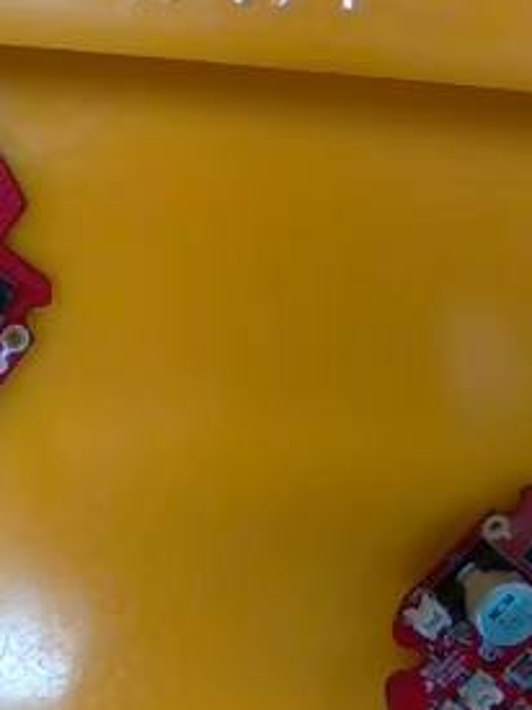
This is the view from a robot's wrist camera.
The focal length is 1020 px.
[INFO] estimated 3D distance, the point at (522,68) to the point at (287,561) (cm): 14.0
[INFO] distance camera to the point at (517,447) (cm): 24.7
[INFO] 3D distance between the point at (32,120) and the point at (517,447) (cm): 13.4
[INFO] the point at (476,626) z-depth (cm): 23.3
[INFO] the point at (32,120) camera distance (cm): 20.8
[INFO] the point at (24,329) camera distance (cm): 21.8
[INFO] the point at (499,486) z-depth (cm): 25.0
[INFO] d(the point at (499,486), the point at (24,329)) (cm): 11.9
